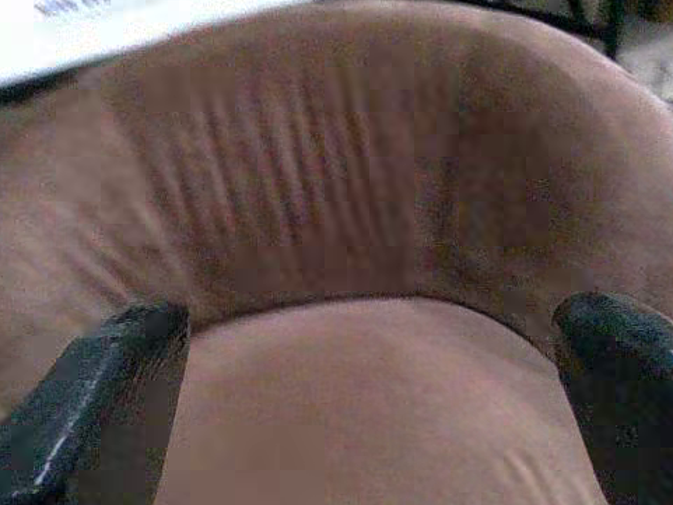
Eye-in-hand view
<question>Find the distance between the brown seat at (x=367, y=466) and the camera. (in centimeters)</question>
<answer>approx. 53.4 cm</answer>
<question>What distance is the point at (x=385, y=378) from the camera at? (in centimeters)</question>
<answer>approx. 62.7 cm</answer>
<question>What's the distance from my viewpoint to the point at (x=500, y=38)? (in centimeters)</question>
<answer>approx. 63.3 cm</answer>
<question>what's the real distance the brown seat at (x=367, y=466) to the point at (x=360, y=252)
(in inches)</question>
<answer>approx. 11.3 in</answer>
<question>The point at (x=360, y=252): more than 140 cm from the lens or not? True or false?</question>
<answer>false</answer>
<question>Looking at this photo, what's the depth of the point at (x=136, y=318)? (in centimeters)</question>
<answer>approx. 8.8 cm</answer>
